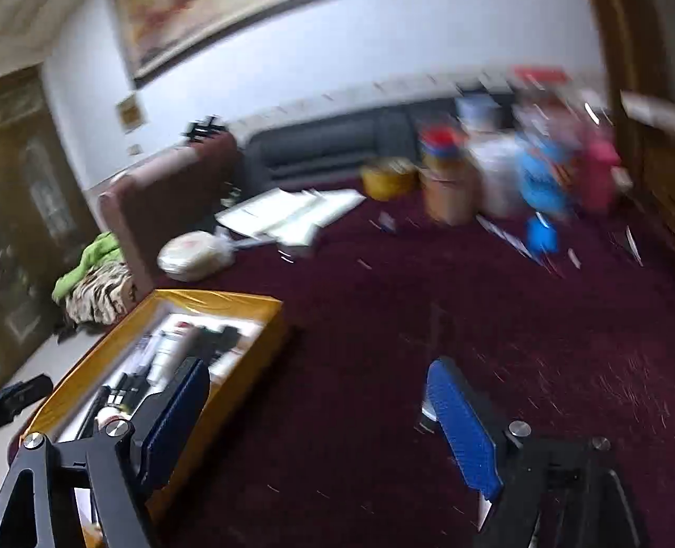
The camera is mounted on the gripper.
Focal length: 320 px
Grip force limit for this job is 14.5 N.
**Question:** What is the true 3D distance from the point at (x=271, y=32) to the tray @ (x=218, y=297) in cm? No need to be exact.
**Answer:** 179

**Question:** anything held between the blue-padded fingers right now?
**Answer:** no, nothing between them

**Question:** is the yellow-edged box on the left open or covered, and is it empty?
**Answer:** It's open on top and has pens and other small items in it.

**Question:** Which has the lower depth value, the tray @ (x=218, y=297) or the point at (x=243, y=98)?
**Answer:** tray @ (x=218, y=297)

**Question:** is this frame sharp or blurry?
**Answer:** blurry, looks like motion blur

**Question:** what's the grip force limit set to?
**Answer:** 14.5 N

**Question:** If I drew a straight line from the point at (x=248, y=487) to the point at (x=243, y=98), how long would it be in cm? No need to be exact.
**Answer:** 205

